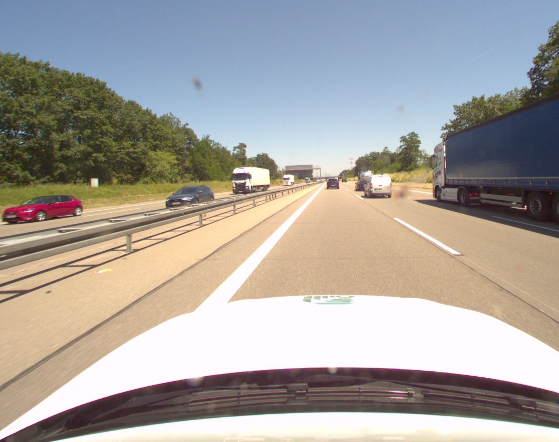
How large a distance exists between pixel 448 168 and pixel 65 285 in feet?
58.4

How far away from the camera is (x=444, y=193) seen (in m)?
17.8

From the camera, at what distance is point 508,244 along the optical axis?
6499 mm

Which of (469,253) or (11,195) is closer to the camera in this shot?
(469,253)

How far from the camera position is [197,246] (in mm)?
7920

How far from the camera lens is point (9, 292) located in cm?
532

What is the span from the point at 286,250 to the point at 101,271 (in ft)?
10.9

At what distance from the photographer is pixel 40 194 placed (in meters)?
31.4

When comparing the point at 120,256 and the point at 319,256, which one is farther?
the point at 120,256

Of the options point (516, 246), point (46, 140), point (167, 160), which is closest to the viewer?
point (516, 246)

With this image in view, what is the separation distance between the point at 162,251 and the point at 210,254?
123 cm

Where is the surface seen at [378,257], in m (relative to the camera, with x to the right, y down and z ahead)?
(1.93, 0.69, 6.00)

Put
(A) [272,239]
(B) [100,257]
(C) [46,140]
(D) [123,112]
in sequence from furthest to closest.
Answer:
(D) [123,112], (C) [46,140], (A) [272,239], (B) [100,257]

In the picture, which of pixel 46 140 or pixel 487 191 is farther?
pixel 46 140

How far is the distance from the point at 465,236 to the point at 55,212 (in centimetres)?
2187

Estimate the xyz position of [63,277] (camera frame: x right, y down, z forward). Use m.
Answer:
(-3.48, 0.85, 5.94)

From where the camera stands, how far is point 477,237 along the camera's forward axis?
7.38 metres

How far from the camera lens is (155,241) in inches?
349

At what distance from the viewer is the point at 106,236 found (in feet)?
21.1

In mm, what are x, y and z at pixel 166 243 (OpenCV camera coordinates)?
(-2734, 504, 8477)

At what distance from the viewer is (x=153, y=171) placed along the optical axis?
66657mm

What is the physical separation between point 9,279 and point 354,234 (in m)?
6.86

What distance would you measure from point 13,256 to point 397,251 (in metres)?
6.11
